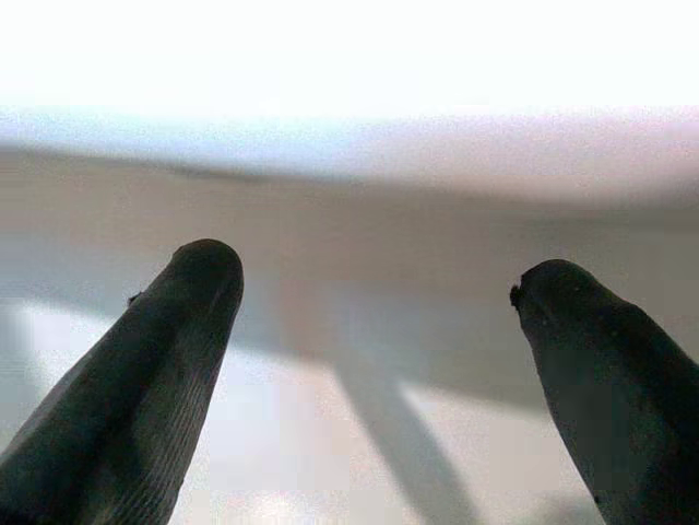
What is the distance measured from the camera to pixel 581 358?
75 mm

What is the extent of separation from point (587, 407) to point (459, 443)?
0.078m

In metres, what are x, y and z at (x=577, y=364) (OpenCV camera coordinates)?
(0.040, 0.018, 0.077)

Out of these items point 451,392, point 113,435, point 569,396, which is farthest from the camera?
point 451,392

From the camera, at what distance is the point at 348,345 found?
14.4 cm

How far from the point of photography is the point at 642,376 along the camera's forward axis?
0.064 metres

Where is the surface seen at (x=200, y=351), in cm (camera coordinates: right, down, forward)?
(-2.6, 1.6, 7.5)

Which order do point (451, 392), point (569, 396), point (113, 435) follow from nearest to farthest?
point (113, 435) → point (569, 396) → point (451, 392)

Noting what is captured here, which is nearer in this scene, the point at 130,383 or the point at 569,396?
the point at 130,383

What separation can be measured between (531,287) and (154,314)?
7.6 centimetres

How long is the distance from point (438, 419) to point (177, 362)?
103mm

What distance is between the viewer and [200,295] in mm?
78

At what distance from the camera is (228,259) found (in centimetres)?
9.4

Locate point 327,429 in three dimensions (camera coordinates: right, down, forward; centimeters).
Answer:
(-0.9, 6.0, 15.4)

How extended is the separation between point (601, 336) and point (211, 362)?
69 mm

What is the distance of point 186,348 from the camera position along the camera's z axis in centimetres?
6.9

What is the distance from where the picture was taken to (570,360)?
0.257 ft

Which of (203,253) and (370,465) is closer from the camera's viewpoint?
(203,253)

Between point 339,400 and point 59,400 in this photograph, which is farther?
point 339,400

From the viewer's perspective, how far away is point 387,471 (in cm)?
15.5

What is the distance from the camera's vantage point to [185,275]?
0.081 m

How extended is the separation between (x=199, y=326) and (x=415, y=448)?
105 millimetres
